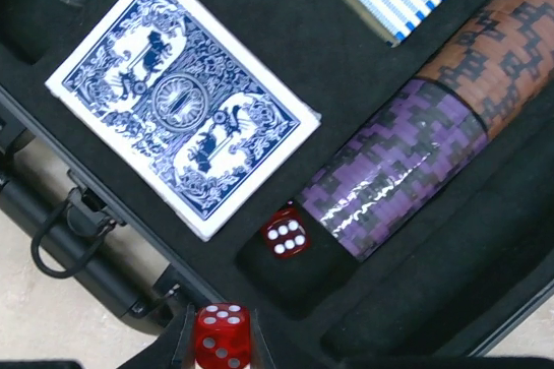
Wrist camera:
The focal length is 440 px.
A gripper closing on the blue-backed card deck at (161, 80) needs an opening of about 3.5 in.
Looking at the red die at (224, 350) and the blue-backed card deck at (161, 80), the camera sits closer to the red die.
